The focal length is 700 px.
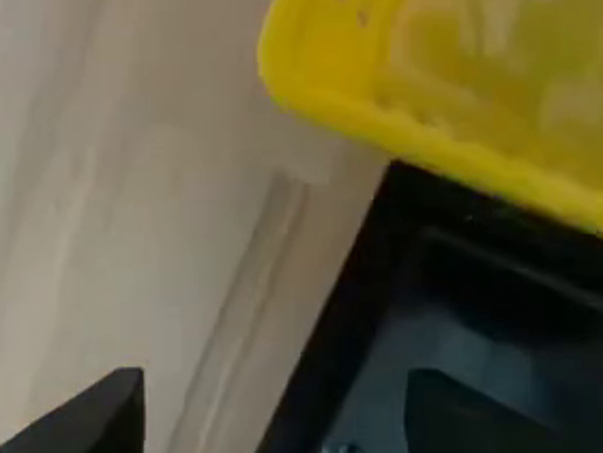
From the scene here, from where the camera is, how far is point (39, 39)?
17.1cm

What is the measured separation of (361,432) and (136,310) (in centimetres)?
6.7

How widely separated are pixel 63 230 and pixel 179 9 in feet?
0.21

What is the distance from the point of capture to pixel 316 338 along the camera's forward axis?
177mm

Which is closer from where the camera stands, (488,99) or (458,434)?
(458,434)

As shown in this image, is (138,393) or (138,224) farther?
(138,224)

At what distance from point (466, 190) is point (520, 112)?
0.067ft

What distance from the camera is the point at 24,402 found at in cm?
18.6

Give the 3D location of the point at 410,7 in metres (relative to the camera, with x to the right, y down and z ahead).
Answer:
(0.024, -0.049, 0.165)

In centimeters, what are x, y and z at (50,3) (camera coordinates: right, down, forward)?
(-6.2, -5.5, 17.0)

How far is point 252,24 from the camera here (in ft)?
0.55

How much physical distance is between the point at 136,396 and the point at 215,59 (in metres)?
0.10

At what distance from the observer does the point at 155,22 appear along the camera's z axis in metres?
0.17

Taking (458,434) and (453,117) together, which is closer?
(458,434)

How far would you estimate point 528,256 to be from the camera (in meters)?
0.17

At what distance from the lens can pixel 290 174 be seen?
172mm

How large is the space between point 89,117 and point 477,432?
12.9cm

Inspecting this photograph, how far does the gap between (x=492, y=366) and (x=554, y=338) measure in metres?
0.02

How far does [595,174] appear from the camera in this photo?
0.546ft

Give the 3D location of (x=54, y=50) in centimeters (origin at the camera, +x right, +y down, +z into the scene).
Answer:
(-6.2, -4.4, 17.1)

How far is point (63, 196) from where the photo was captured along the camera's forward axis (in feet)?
0.58
